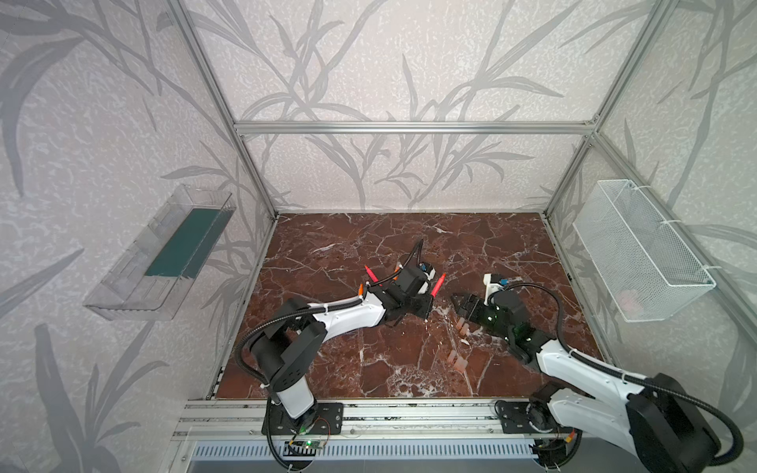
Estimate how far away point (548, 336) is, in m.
0.63
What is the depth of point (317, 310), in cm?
51.1
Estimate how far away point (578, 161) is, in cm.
105.4
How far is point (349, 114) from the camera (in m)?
0.95
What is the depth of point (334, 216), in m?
1.23
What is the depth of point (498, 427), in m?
0.74
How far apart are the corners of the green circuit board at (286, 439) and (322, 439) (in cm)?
8.5
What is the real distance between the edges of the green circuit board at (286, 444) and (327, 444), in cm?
10.0
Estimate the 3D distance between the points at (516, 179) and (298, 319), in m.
1.00
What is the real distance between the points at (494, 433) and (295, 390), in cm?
51.6
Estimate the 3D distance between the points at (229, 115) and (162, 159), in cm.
29.2
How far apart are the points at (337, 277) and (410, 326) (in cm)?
31.2
